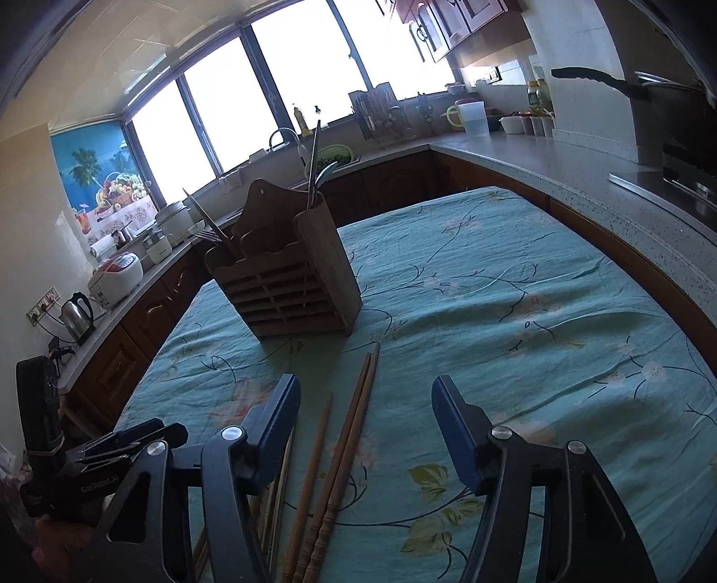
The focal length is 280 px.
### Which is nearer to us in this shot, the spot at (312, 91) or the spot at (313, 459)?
The spot at (313, 459).

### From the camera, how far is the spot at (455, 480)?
5.4 inches.

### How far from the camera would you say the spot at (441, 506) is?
5.0 inches.

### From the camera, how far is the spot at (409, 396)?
8.0 inches.

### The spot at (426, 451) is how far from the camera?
6.4 inches.

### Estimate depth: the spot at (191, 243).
52.9 inches.

